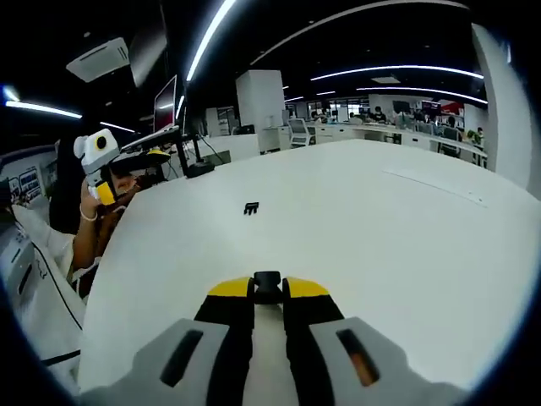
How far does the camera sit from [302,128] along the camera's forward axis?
3.118 metres

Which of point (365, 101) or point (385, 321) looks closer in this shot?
point (385, 321)

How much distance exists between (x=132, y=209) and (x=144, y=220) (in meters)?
0.125

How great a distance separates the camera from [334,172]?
15.02 inches

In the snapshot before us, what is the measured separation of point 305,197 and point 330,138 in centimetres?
292.8

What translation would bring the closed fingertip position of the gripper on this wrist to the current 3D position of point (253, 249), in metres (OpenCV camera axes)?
(-0.029, -0.005, 0.056)

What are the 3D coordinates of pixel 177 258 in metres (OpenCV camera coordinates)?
(-0.108, 0.066, 0.182)

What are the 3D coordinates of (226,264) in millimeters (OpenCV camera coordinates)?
(-43, 62, 168)

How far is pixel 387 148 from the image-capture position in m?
0.640

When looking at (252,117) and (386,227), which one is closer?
(386,227)

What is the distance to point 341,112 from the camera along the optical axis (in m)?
4.741

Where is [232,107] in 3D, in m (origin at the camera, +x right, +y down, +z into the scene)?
(-1.206, -3.063, 5.112)

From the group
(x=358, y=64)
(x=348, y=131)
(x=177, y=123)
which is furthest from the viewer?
(x=358, y=64)

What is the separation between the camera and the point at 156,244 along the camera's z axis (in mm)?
211

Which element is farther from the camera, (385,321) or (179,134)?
(179,134)

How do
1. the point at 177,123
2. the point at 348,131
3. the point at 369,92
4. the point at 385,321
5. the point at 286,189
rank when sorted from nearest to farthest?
the point at 385,321 < the point at 286,189 < the point at 177,123 < the point at 348,131 < the point at 369,92

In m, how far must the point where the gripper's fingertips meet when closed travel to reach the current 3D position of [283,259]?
0.038

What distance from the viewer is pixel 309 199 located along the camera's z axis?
276mm

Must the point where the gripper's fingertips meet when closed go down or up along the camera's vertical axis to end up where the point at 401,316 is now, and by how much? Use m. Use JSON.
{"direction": "down", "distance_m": 0.028}

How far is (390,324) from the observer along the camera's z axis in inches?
3.17

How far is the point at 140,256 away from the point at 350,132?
291.7cm

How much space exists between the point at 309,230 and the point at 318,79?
621.4 cm

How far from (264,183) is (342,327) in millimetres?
334

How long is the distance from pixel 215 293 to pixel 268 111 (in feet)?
16.732

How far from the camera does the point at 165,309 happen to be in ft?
0.386

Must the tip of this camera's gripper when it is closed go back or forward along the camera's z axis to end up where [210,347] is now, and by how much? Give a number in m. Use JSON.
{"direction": "back", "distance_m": 0.080}

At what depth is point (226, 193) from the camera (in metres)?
0.352
